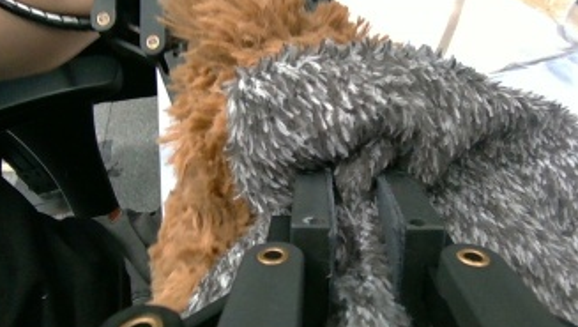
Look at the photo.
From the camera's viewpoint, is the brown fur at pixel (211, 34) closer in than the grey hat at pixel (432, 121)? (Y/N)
N
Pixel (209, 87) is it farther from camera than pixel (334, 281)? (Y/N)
Y
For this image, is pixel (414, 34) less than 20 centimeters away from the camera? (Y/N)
N
